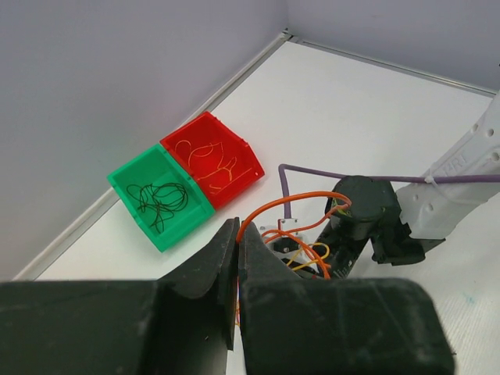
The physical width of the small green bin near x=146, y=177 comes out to 0.12m.
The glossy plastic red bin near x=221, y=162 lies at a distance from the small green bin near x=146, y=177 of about 0.16m.
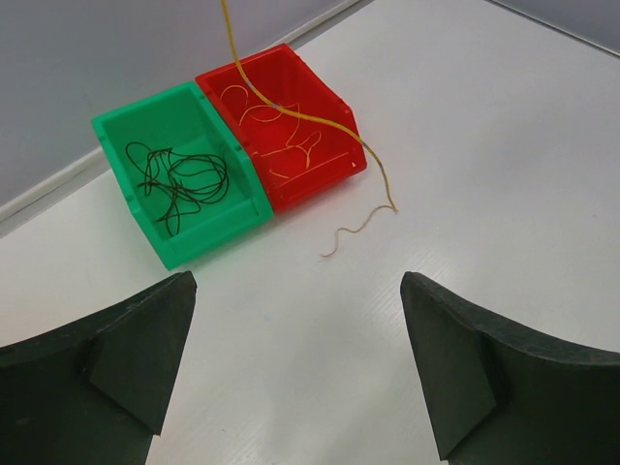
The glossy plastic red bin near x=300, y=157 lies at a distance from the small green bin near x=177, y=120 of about 0.15m.
